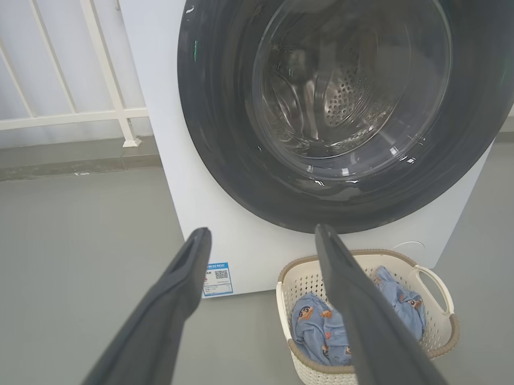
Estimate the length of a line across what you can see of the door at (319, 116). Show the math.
Real size ~ 46.6 cm
Opposite edges: (184, 116), (506, 116)
Size in the image = 506 - 184 = 322 px
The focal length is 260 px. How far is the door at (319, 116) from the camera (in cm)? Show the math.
Depth = focal length * real size / size in the image = 260 * 46.6 / 322 = 37.6 cm
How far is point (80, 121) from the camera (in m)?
0.983
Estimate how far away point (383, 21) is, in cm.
39.3
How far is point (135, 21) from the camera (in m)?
0.311
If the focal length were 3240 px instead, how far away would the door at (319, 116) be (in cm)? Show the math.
Depth = focal length * real size / size in the image = 3240 * 46.6 / 322 = 468.9 cm
